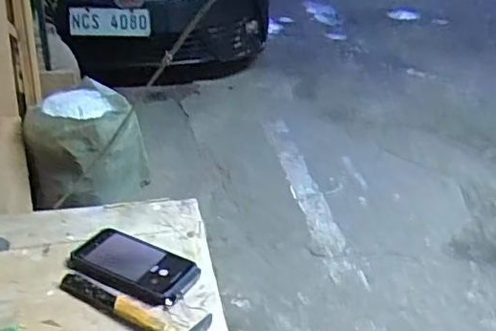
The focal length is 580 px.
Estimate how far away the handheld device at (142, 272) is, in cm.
77.8
